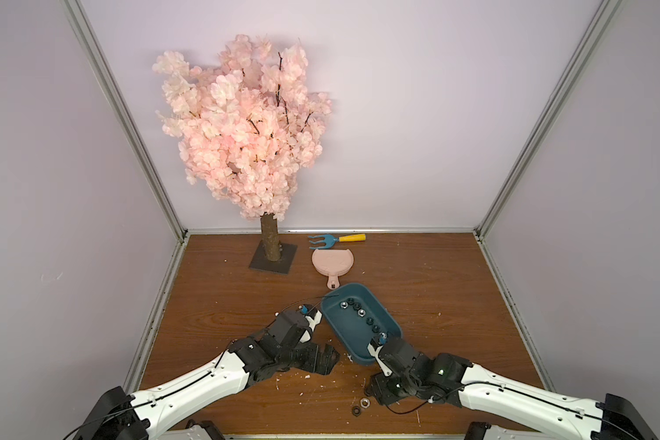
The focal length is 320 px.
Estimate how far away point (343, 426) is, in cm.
79.7
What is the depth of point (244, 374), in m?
0.548
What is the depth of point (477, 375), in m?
0.540
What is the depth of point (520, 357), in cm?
92.1
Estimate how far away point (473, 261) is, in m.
1.150
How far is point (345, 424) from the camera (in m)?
0.803
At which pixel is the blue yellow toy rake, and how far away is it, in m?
(327, 242), 1.192 m
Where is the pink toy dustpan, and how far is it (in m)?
(332, 264), 1.133 m
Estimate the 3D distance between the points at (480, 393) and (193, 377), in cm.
46.3
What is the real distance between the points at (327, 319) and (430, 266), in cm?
45.1
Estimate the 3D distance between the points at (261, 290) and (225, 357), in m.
0.520
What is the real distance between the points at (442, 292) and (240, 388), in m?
0.764
